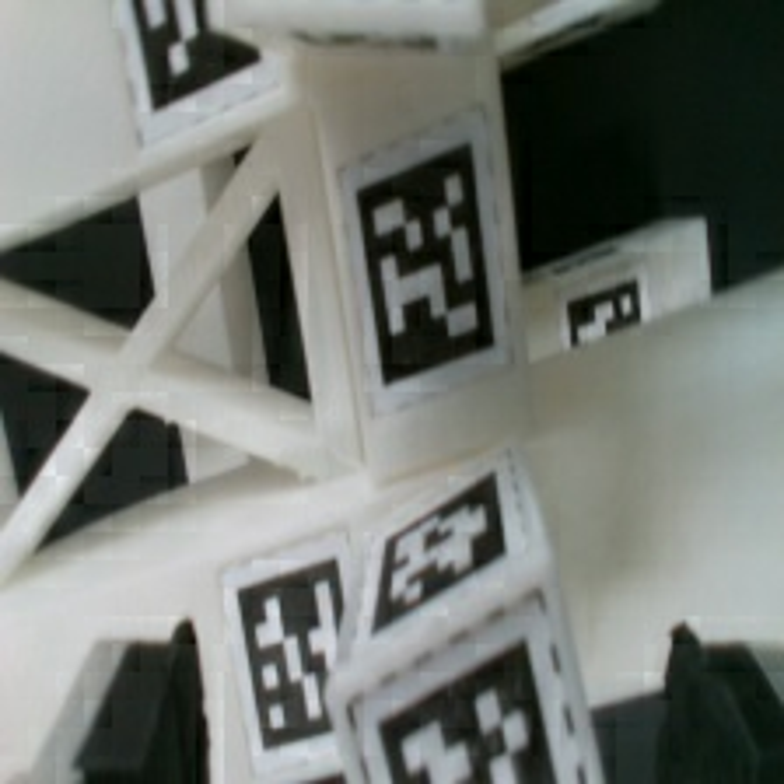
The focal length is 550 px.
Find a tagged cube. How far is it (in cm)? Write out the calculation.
Pixel: (456, 663)
Endpoints: (338, 666), (560, 615)
Size in pixels = sqrt((560 - 338)**2 + (666 - 615)**2) = 228 px
Real size ~ 2.8 cm
Depth = focal length * real size / size in pixels = 550 * 2.8 / 228 = 6.8 cm
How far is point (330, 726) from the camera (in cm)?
10.7
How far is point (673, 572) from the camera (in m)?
0.10
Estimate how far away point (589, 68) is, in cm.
18.3
